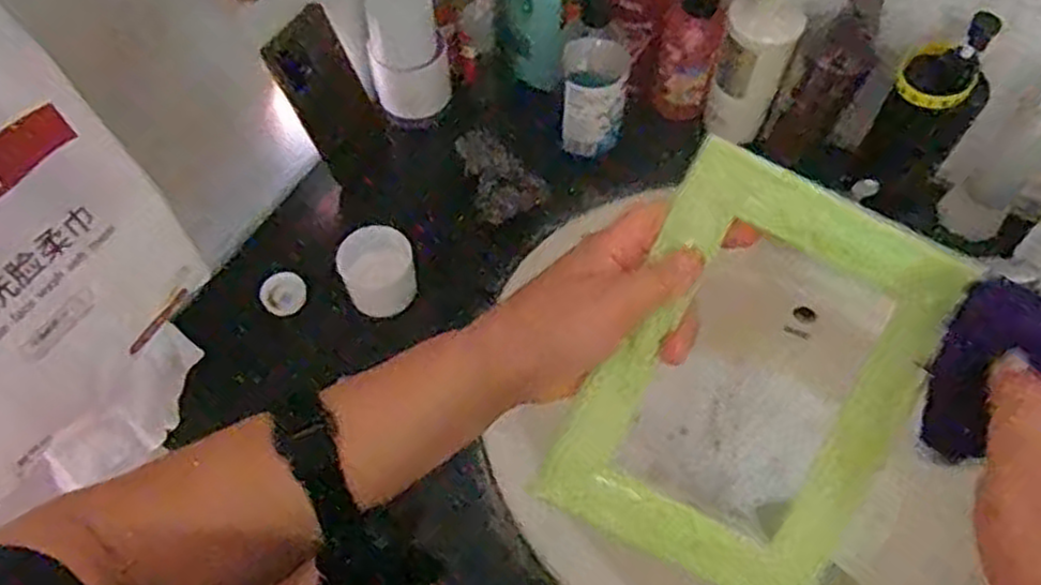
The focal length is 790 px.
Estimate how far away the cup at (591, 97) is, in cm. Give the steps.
Endpoints: (592, 36), (591, 158)
True size ≈ 11.6 cm
Apparent size = sqrt((592 - 591)^2 + (158 - 36)^2) = 122 px
Depth = focal length * true size / apparent size = 790 * 11.6 / 122 = 75.1 cm
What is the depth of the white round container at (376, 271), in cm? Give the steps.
Endpoints: (376, 224), (376, 318)
True size ≈ 8.2 cm
Apparent size = 318 - 224 = 94 px
Depth = focal length * true size / apparent size = 790 * 8.2 / 94 = 68.9 cm
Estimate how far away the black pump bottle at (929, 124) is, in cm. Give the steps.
Endpoints: (991, 11), (868, 205)
True size ≈ 20.1 cm
Apparent size = sqrt((991 - 868)^2 + (205 - 11)^2) = 230 px
Depth = focal length * true size / apparent size = 790 * 20.1 / 230 = 69.0 cm
